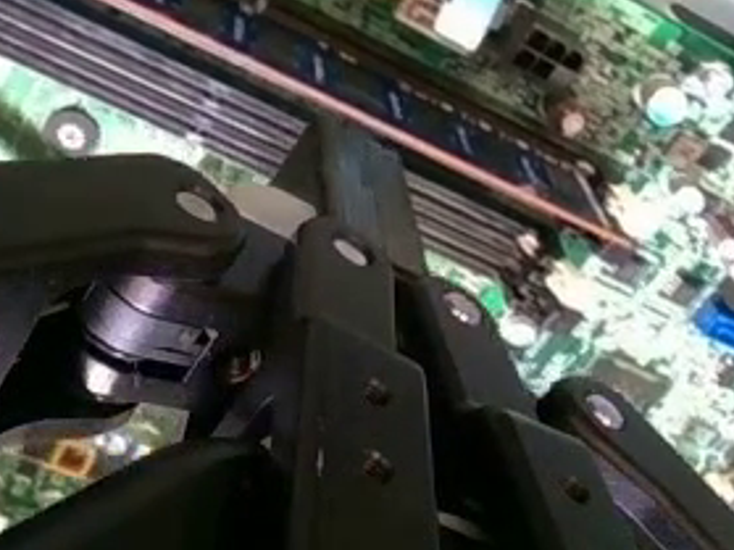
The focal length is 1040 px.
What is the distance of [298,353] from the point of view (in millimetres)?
94

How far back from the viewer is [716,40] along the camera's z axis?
0.226m

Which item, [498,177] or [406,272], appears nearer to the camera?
[406,272]

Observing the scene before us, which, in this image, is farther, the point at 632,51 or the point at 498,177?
the point at 632,51

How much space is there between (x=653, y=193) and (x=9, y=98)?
14.2 centimetres

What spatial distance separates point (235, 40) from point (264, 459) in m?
0.108

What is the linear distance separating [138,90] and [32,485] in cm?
12.2

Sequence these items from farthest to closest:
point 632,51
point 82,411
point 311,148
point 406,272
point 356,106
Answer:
1. point 632,51
2. point 356,106
3. point 311,148
4. point 406,272
5. point 82,411

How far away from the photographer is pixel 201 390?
0.366 feet

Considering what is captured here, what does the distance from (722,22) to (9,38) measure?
0.149 meters

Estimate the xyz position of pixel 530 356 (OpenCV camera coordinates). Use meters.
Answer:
(0.040, 0.020, 0.260)

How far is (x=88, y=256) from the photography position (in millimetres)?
96

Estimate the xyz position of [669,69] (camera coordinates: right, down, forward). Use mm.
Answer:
(63, -43, 220)

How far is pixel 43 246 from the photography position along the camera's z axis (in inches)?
3.60

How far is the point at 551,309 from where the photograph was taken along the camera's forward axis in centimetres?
23.0

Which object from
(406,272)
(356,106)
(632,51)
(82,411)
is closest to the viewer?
(82,411)

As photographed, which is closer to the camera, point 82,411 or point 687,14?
point 82,411

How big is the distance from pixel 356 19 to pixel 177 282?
0.116 meters

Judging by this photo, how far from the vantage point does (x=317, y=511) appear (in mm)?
75

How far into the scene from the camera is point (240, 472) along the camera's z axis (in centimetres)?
8.5

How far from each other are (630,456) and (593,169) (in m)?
0.119

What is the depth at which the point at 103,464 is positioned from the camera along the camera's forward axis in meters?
0.263

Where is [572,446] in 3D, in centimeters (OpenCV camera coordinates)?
(1.9, 1.6, 10.1)
